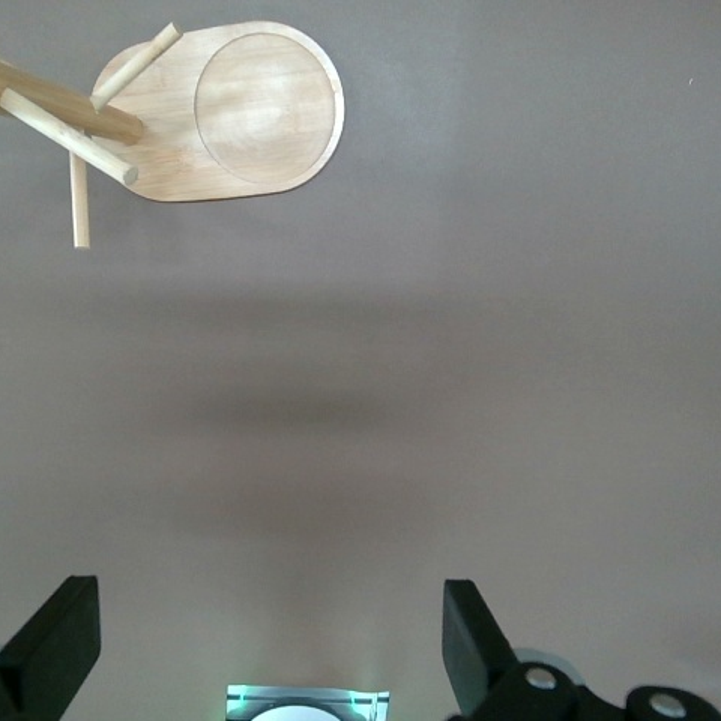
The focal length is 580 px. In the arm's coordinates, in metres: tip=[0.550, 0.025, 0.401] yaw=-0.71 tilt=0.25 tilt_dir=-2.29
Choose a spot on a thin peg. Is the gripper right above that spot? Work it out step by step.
Thin peg: at (167, 38)
Spot straight below the gripper: (299, 289)
Offset right in the image ~ -0.075 m
Offset up in the image ~ 0.189 m
Image right, in the arm's axes = (cos(yaw), sin(yaw)) = (cos(-0.71), sin(-0.71)) = (0.758, -0.652)
Image up, in the arm's axes = (-sin(yaw), cos(yaw)) = (0.652, 0.758)
Move = offset right * image right + offset up * image up = -0.075 * (0.758, -0.652) + 0.189 * (0.652, 0.758) = (0.066, 0.192) m
Goal = tip + move = (0.550, 0.025) + (0.066, 0.192) = (0.616, 0.217) m
Length of the move = sqrt(0.066**2 + 0.192**2) = 0.203 m
Lined up (within 0.02 m)? 0.203 >= 0.02, so no
